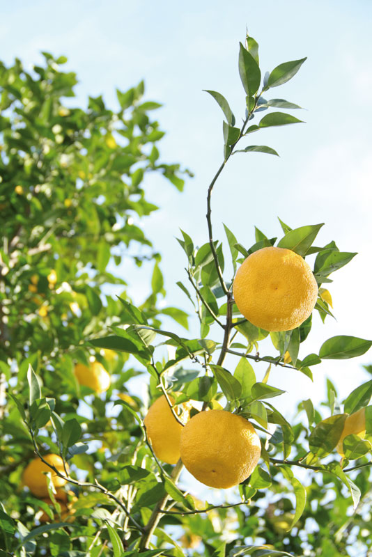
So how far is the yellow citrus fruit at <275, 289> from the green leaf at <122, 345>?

16.4 cm.

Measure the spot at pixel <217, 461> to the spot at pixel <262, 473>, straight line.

8.4 cm.

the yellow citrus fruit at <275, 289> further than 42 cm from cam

Yes.

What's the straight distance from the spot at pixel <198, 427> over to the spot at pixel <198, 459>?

2.8 cm.

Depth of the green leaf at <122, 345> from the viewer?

74.5 cm.

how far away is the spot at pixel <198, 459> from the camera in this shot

67.7 cm.

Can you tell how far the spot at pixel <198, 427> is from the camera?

68.0 cm.

